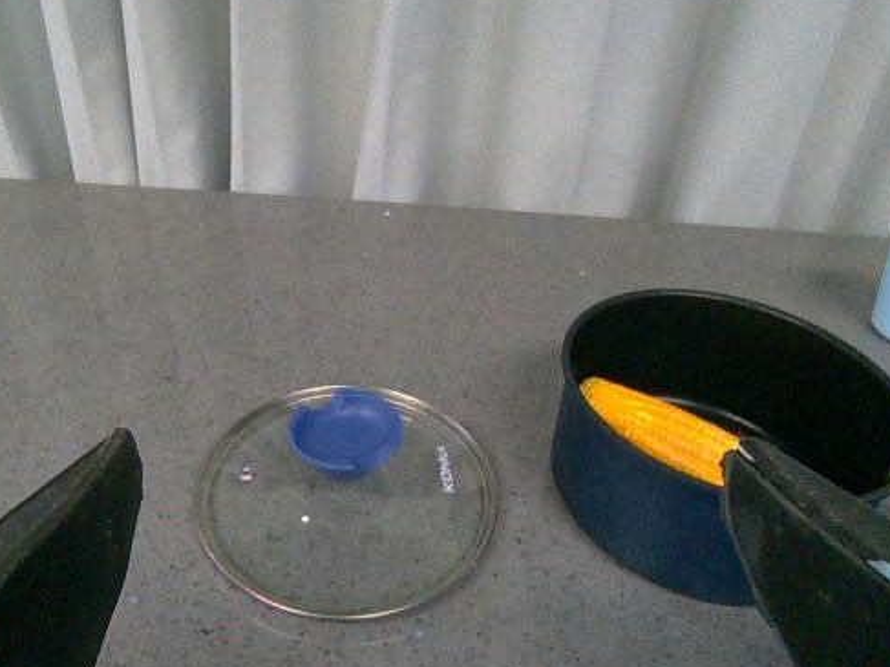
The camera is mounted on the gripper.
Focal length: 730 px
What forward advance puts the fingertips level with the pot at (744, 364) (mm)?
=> About 292 mm along the axis.
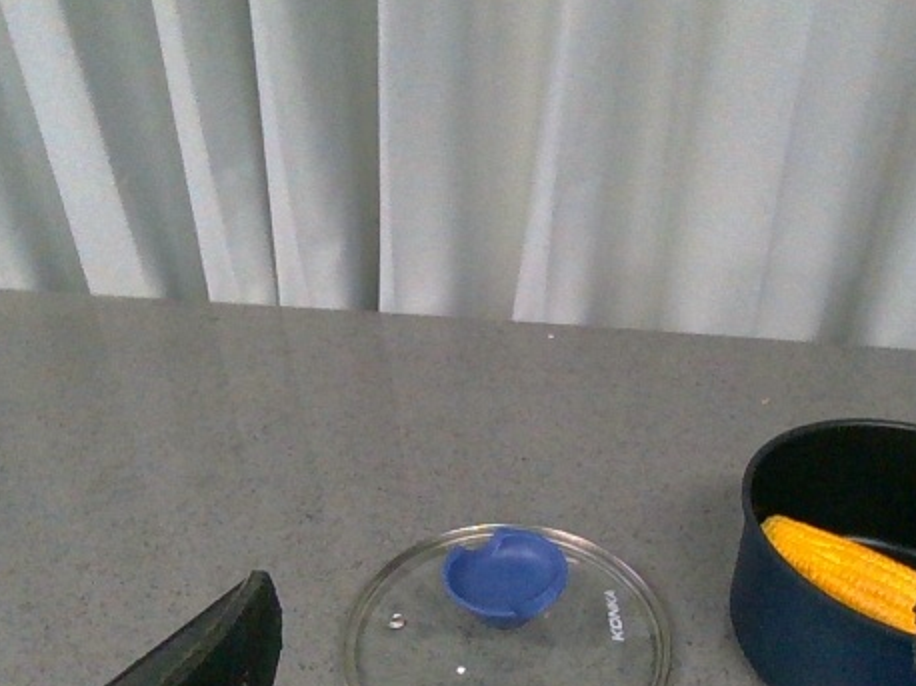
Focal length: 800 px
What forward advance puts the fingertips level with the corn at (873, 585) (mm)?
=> About 197 mm along the axis.
